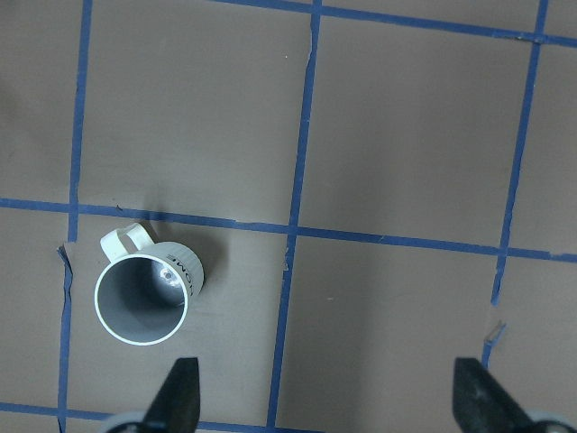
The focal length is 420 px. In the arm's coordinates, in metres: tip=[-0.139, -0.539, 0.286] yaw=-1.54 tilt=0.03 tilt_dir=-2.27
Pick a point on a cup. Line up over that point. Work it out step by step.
Cup: at (145, 294)
Where the gripper would land: (297, 239)
Error right in the picture ≈ -0.157 m
Error up in the picture ≈ -0.052 m
Picture right, in the arm's axes = (cos(yaw), sin(yaw)) = (cos(-1.54), sin(-1.54)) = (0.031, -1.000)
Picture up, in the arm's axes = (-sin(yaw), cos(yaw)) = (1.000, 0.031)
Move = error right * picture right + error up * picture up = -0.157 * (0.031, -1.000) + (-0.052) * (1.000, 0.031) = (-0.057, 0.155) m
New position = tip + move = (-0.139, -0.539) + (-0.057, 0.155) = (-0.196, -0.384) m
Length of the move = sqrt((-0.057)^2 + 0.155^2) = 0.165 m
Lined up to begin with (within 0.02 m)? 0.165 >= 0.02, so no
